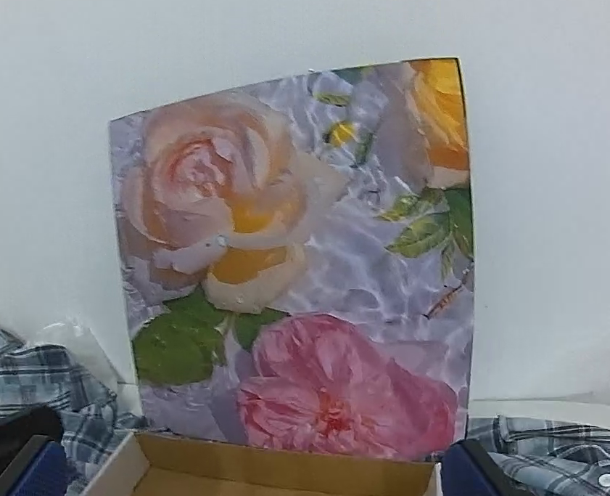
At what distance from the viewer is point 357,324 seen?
31.0 centimetres

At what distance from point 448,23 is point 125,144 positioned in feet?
0.914

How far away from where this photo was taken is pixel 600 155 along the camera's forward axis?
286 mm

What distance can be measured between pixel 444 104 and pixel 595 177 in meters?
0.138

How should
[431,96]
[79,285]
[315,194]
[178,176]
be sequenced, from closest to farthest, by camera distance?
1. [431,96]
2. [315,194]
3. [178,176]
4. [79,285]

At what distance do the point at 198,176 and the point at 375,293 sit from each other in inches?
6.32

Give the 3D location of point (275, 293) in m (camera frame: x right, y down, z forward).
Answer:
(-0.021, 0.034, 0.328)

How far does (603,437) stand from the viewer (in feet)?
0.827

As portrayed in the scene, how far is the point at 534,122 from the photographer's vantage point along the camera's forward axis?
29.3cm

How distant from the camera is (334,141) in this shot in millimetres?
304

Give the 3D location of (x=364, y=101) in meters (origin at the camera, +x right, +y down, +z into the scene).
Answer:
(0.042, -0.101, 0.294)

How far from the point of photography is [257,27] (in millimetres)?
318

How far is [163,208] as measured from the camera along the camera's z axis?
1.154 feet

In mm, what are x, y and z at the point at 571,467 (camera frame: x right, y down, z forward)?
(184, 136, 233)

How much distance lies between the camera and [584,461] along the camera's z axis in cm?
23.9

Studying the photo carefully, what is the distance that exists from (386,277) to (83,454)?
0.925ft

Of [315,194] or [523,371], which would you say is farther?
[523,371]

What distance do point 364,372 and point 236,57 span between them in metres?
0.259

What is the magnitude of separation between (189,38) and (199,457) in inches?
13.13

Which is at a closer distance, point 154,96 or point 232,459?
point 232,459

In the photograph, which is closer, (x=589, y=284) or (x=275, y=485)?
(x=275, y=485)

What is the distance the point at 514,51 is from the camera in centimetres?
28.0

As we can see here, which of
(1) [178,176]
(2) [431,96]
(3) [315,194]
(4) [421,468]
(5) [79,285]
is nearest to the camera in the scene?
(4) [421,468]
